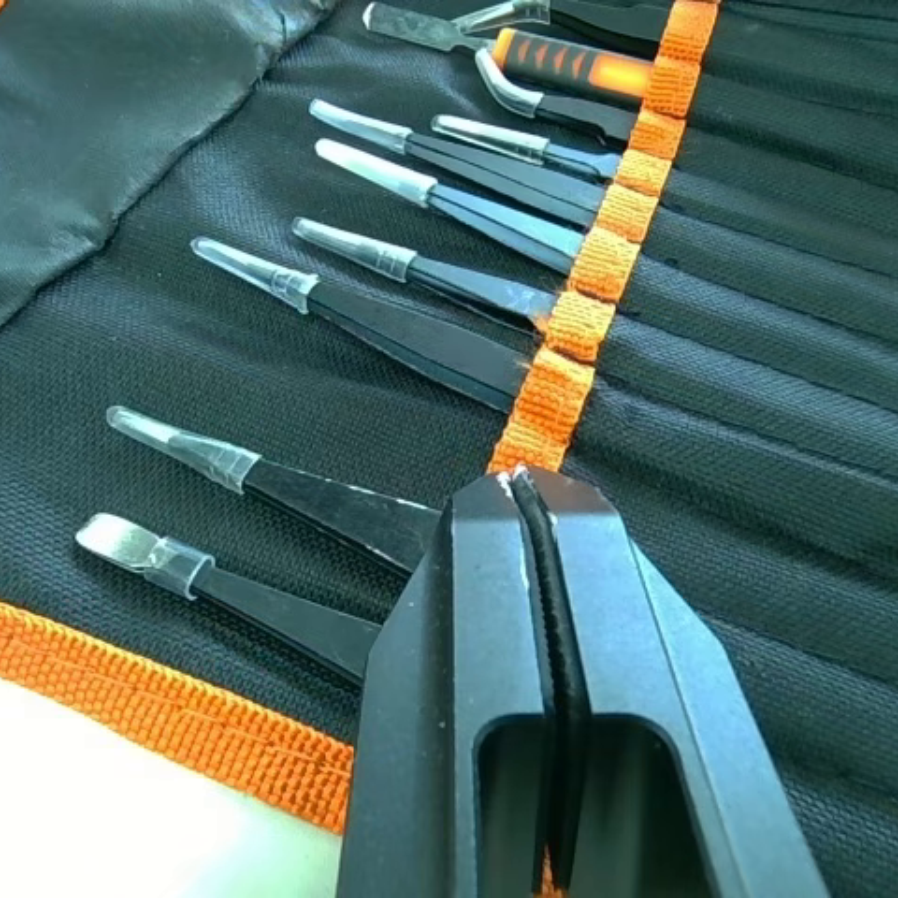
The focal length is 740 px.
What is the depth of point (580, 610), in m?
0.066
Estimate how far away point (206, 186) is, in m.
0.151
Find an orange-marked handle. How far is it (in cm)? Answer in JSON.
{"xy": [590, 73], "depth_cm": 17.2}
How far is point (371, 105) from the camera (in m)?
0.168
